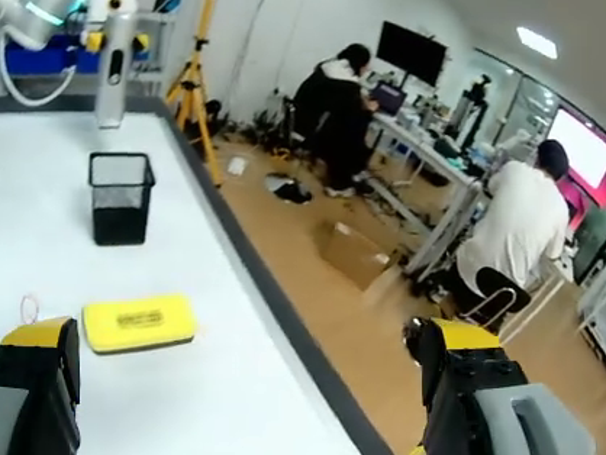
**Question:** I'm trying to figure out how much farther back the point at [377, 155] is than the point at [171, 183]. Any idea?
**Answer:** 2.87 meters

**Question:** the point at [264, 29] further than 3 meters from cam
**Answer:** nope

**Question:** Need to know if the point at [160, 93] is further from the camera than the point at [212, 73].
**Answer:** nope

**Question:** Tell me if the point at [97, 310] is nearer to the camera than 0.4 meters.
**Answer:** yep

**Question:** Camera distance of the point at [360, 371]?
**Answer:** 1.27 meters

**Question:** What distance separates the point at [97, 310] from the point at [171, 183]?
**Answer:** 0.29 meters

